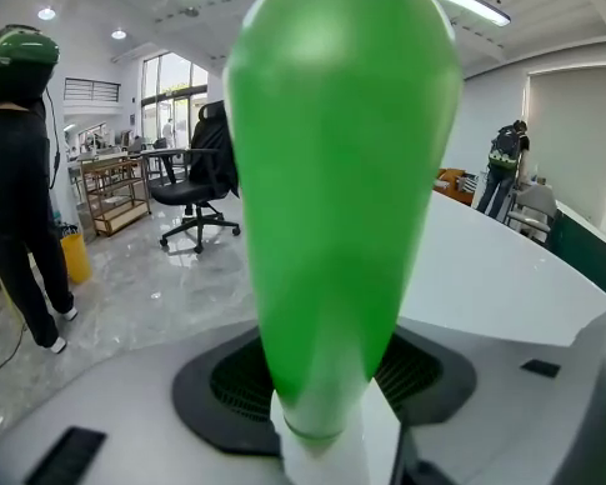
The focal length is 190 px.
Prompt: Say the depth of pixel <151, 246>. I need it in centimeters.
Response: around 137.5 cm

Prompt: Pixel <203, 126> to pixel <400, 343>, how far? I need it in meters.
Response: around 1.917 m

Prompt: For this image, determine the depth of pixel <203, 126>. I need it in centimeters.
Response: around 138.9 cm

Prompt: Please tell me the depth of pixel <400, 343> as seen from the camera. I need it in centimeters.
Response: around 7.5 cm

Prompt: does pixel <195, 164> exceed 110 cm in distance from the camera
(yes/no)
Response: yes

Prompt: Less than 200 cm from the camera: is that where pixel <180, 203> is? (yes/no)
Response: yes

